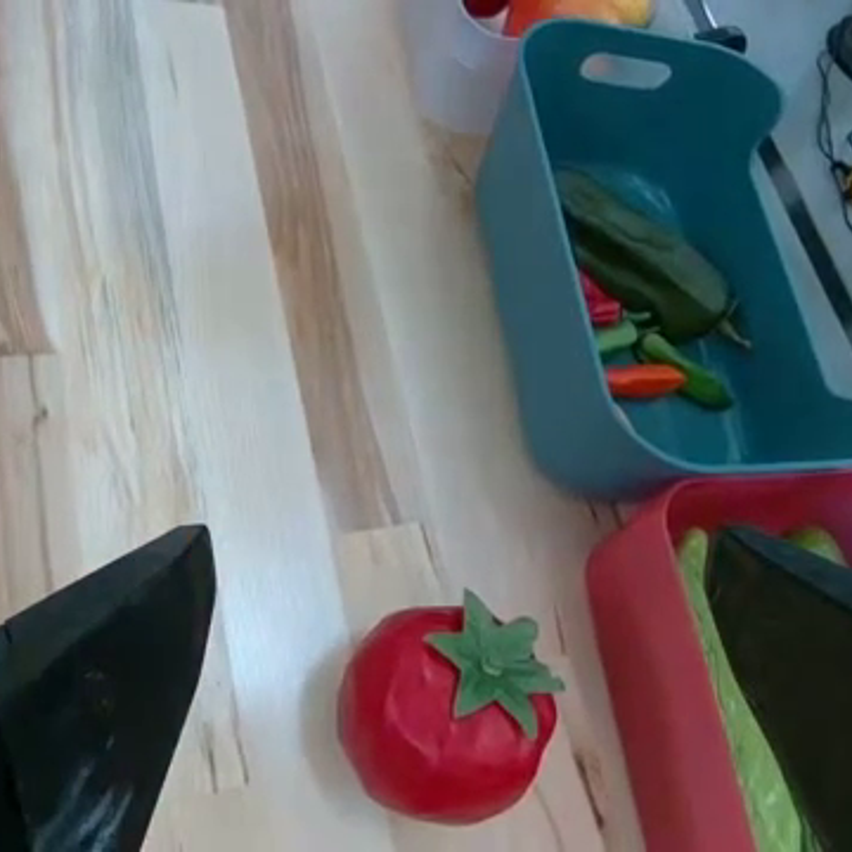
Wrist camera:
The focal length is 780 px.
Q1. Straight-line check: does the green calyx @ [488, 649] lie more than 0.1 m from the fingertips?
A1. yes

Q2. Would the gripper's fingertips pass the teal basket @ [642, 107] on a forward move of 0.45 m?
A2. yes

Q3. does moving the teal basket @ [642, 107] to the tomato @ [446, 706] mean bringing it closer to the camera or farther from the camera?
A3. closer

